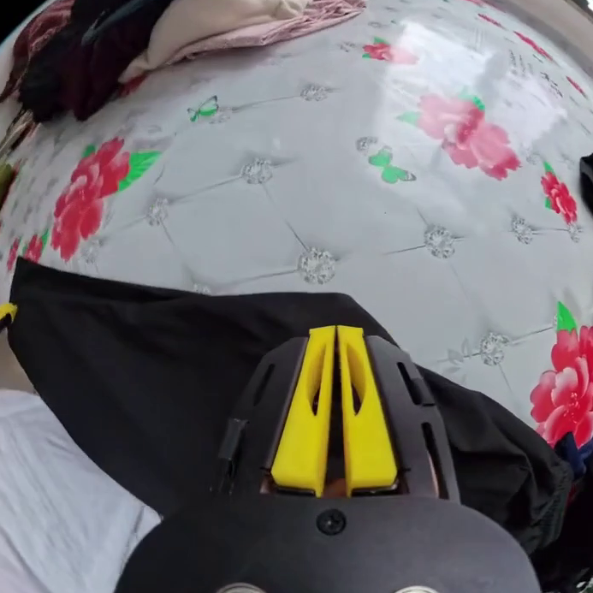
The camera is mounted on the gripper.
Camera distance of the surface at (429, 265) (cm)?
23.1cm
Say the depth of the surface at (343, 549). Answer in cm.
3.0cm
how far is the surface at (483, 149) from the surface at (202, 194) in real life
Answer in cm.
38.0cm
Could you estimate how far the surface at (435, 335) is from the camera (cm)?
22.2cm
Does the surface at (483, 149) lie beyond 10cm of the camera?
yes
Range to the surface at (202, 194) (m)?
0.274m
